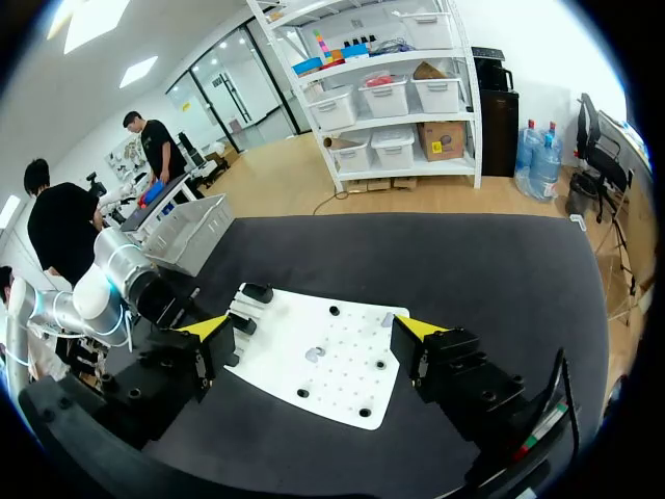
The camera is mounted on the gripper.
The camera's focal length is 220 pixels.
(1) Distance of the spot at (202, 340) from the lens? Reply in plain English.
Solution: The spot at (202, 340) appears at a camera distance of 7.4 cm.
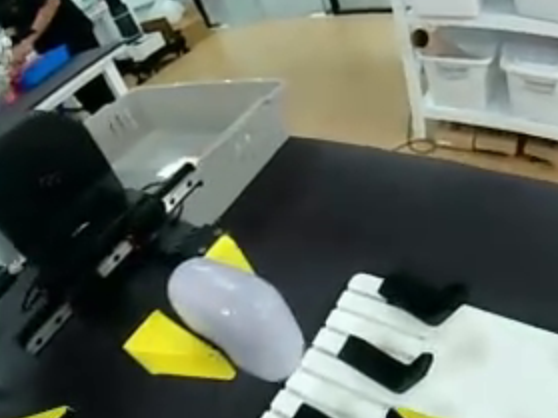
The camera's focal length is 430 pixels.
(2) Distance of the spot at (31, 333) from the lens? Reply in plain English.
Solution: The spot at (31, 333) appears at a camera distance of 17.6 cm.
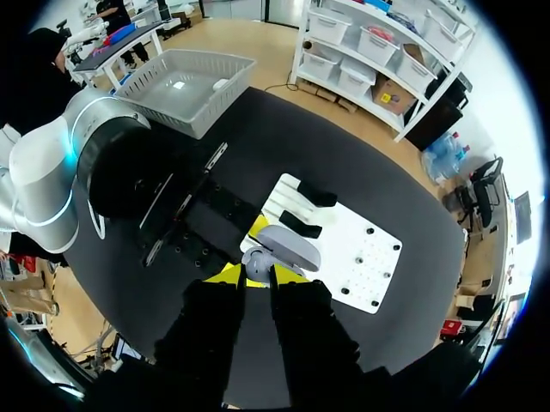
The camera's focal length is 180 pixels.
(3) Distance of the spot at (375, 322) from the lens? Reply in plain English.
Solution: The spot at (375, 322) appears at a camera distance of 25.0 cm.
